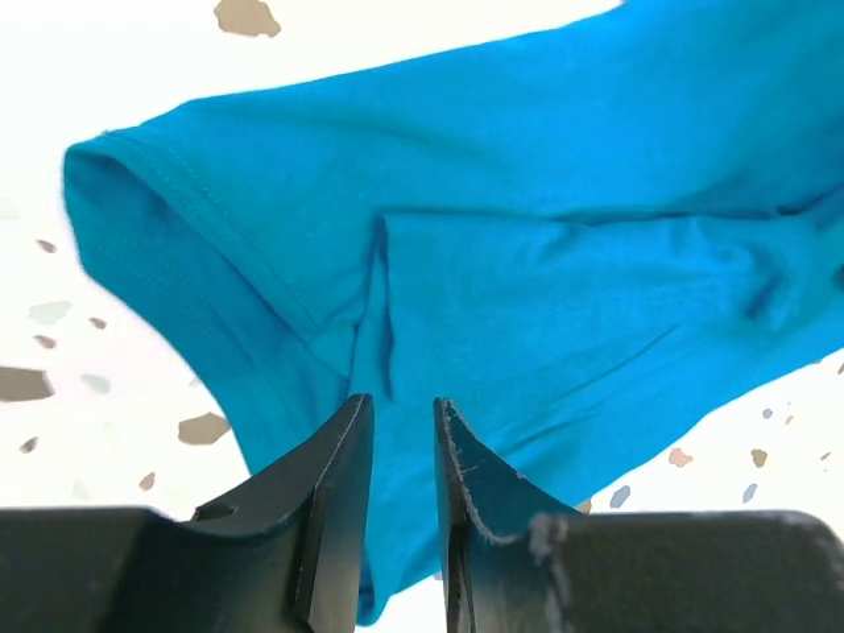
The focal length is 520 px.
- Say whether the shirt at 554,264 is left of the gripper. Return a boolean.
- false
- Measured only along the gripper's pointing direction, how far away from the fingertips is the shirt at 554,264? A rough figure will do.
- 8 centimetres
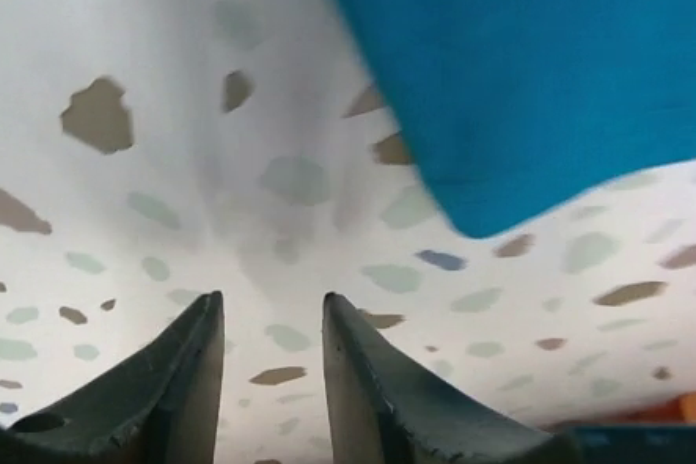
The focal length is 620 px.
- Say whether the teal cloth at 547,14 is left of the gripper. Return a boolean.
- false
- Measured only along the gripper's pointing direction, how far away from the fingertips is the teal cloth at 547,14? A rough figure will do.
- 2 centimetres
